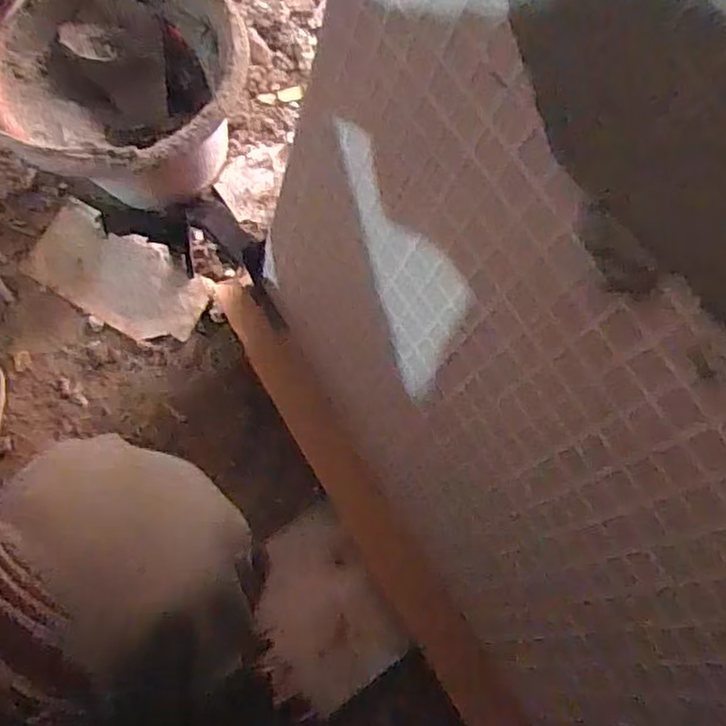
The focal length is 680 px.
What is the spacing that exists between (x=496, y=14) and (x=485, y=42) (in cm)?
1.5

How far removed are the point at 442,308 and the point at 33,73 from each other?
1.811 ft

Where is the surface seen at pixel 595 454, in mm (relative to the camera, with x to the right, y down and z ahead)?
(137, 54, 403)

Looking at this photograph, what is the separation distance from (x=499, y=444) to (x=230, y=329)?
36.7 centimetres

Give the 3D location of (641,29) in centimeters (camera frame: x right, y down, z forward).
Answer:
(11.3, -13.6, 28.2)

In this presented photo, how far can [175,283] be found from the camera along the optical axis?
2.479 ft

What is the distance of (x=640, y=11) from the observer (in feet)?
0.918

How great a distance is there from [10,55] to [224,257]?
29.9 cm

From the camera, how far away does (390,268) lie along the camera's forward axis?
510 millimetres

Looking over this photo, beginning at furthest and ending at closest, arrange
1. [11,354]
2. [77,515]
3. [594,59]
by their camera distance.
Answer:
[11,354] → [594,59] → [77,515]

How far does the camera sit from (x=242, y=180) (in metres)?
0.800

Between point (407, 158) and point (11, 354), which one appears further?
point (11, 354)

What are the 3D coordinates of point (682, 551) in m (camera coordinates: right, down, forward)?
(0.175, 0.104, 0.376)

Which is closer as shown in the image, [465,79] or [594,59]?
[594,59]

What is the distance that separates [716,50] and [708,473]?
0.638ft

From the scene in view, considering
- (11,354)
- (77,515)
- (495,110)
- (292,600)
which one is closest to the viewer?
(77,515)

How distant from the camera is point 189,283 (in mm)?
746

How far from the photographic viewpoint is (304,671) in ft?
2.055

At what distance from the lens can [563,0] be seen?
0.996 feet

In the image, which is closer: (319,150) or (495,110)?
(495,110)

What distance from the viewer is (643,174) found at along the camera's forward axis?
0.309 m

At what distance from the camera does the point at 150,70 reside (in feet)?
2.440

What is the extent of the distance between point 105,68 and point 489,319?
56.1 centimetres
